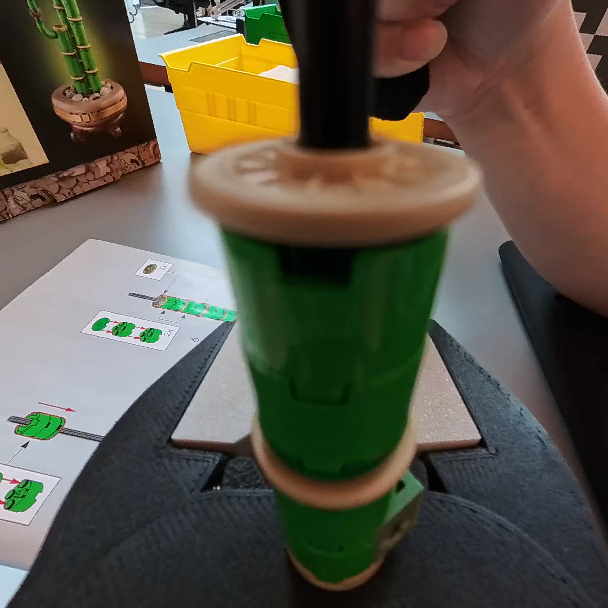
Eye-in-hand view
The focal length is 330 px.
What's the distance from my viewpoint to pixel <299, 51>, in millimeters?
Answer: 32 mm
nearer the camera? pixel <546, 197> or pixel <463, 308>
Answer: pixel <546, 197>
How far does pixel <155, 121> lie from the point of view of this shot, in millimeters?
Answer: 479 mm
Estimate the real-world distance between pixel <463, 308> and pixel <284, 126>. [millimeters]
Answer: 272 mm
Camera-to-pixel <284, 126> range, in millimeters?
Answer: 358 mm
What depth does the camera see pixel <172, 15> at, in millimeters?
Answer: 4069 mm
